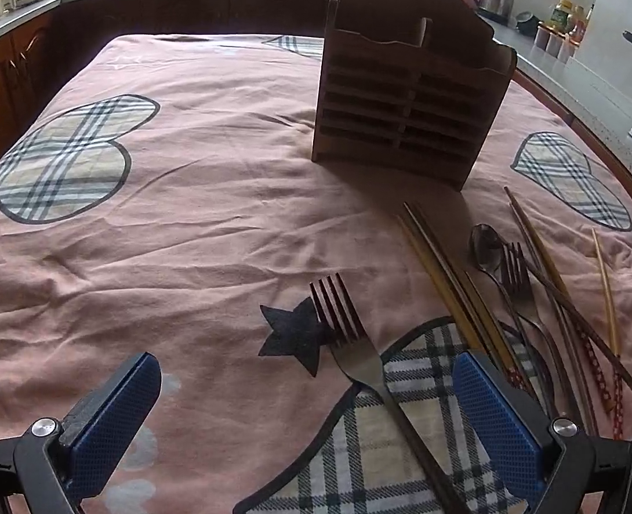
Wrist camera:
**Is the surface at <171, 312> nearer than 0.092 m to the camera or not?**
no

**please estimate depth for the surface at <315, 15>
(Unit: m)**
Depth: 1.140 m.

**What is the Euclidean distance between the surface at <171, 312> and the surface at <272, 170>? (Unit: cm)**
About 14.5 cm.

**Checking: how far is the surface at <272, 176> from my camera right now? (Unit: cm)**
27.5 cm.

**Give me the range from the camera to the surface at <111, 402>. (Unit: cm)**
That's 7.6 cm.

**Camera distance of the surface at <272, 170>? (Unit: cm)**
Looks like 27.9 cm.

